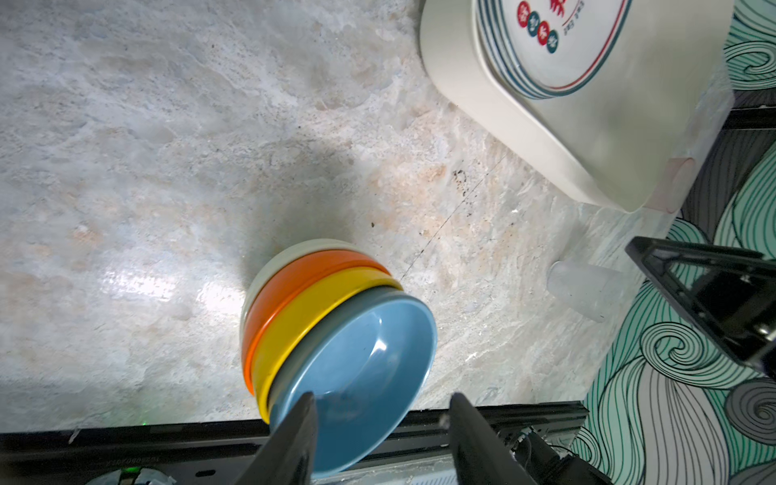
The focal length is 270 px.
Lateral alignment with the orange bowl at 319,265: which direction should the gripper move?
left
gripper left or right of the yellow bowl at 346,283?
right
